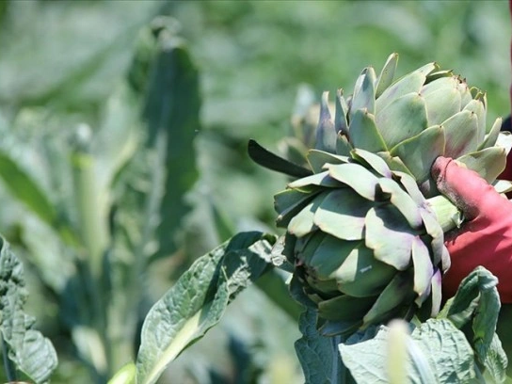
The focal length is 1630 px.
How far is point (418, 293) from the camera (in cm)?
121.4
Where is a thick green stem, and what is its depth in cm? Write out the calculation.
Location: (92, 232)
Opposite edges: (81, 125), (107, 372)
Size in the image = sqrt((107 - 81)^2 + (372 - 125)^2) = 248 px
Actual size: about 27.1 cm
Distance = focal length * actual size / size in the image = 1630 * 27.1 / 248 = 178.1 cm
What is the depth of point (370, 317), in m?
1.229
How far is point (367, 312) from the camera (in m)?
1.235
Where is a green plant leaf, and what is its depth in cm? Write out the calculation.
Location: (171, 128)
Opposite edges: (171, 19), (171, 252)
Size in the image = 252 - 19 = 233 px
Actual size: about 25.3 cm
Distance = focal length * actual size / size in the image = 1630 * 25.3 / 233 = 177.0 cm
